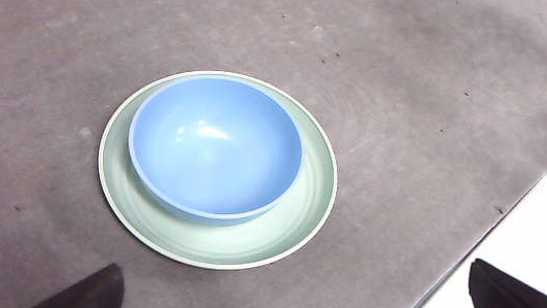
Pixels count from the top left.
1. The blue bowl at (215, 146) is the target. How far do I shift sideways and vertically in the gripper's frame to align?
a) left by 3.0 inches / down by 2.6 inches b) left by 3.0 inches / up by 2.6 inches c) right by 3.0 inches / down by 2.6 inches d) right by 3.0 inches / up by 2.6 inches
a) left by 3.0 inches / down by 2.6 inches
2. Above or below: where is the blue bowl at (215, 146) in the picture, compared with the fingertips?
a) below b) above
b) above
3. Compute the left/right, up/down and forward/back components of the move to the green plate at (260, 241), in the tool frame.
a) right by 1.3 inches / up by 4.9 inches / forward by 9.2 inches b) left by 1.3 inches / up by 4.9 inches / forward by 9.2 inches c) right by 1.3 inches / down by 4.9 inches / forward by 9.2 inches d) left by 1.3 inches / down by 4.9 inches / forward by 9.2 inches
d) left by 1.3 inches / down by 4.9 inches / forward by 9.2 inches
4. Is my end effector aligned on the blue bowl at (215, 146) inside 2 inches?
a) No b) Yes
a) No
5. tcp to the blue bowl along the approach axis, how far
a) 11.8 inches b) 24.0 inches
a) 11.8 inches
